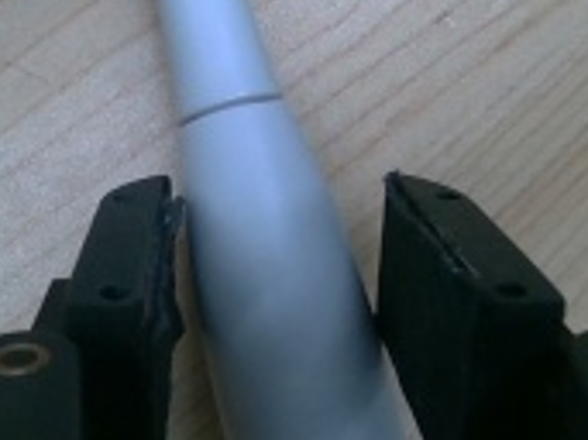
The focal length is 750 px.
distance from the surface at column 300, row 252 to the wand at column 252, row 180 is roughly 1.0 cm
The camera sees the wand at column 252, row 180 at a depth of 8.6 cm.
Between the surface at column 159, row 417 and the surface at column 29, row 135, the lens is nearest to the surface at column 159, row 417.
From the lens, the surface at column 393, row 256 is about 9.0 cm away.
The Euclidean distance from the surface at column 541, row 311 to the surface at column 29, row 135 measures 7.9 cm.
